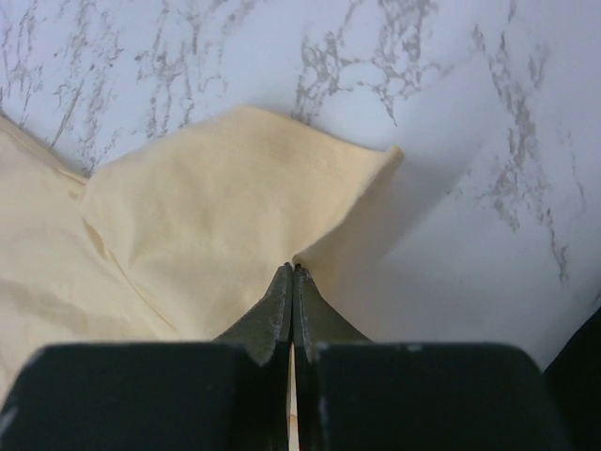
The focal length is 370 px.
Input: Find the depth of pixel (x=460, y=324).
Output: 166 millimetres, roughly.
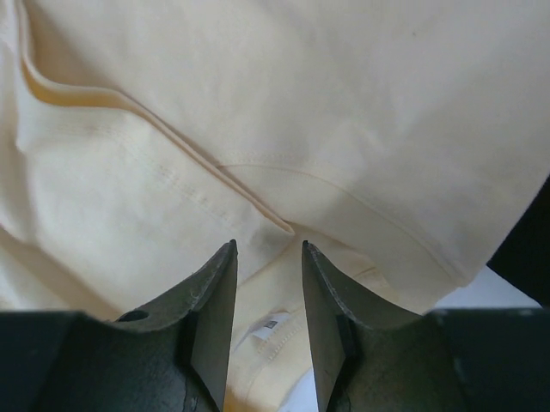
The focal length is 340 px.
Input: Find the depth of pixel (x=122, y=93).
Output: 155 millimetres, roughly.
